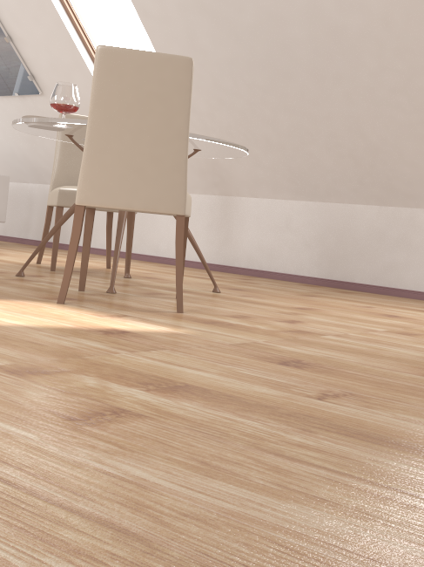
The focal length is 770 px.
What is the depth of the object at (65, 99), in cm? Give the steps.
Edges: (64, 82), (64, 116)
Actual size ≈ 16.1 cm
Apparent size = 116 − 82 = 34 px
Depth = focal length × actual size / apparent size = 770 × 16.1 / 34 = 364.6 cm
